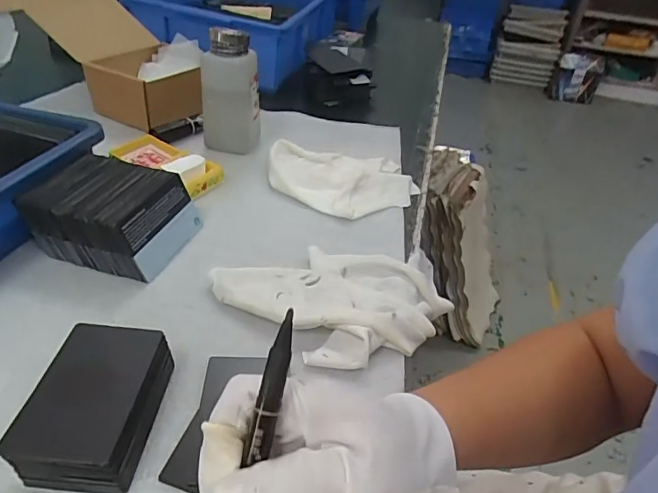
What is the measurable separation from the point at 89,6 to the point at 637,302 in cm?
70.8

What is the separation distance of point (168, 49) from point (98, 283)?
14.83 inches

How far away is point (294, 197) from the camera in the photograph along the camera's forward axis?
0.481 metres

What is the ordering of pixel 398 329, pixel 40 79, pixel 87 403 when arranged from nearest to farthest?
pixel 87 403 < pixel 398 329 < pixel 40 79

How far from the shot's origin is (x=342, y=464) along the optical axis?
197 millimetres

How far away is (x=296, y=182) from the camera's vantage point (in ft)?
1.603

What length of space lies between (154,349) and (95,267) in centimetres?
12.7

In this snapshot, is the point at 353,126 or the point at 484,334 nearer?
the point at 353,126

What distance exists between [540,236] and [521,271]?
1.090 ft

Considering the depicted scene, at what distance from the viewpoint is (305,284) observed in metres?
0.366

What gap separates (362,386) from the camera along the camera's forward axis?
31.5 centimetres

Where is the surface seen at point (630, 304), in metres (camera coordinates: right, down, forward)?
(0.175, 0.034, 0.283)

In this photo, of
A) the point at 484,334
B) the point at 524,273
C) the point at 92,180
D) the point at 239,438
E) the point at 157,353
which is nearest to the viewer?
the point at 239,438

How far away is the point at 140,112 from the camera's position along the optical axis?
55.9 centimetres

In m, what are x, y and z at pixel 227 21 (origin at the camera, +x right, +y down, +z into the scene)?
(-0.133, -0.293, 0.634)

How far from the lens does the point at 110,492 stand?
0.251m

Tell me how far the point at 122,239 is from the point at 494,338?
4.134 ft

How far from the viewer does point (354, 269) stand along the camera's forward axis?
39.6cm

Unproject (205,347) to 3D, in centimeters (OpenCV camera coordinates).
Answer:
(-8.4, 6.8, 33.1)

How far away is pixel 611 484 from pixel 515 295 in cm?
116.6

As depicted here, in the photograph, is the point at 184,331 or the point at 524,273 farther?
the point at 524,273

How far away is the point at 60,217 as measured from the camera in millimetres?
358

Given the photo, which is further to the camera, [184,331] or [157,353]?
[184,331]
